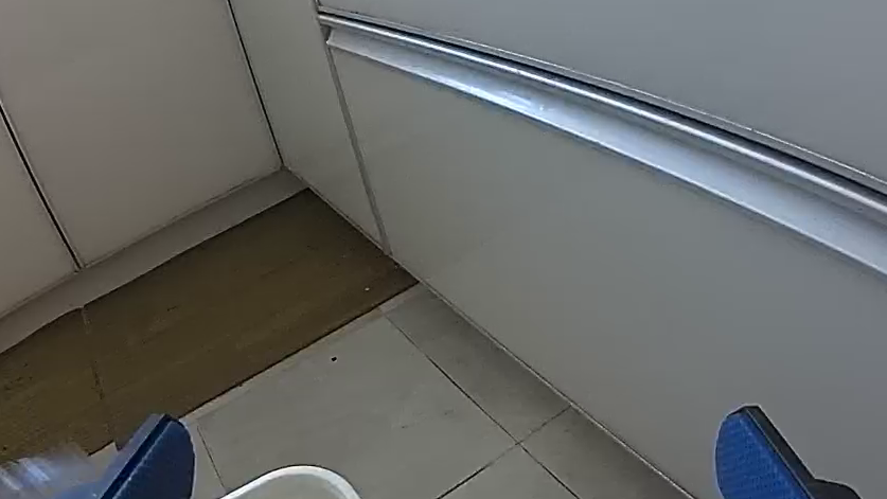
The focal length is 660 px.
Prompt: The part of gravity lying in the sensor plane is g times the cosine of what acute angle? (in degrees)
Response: approximately 36°

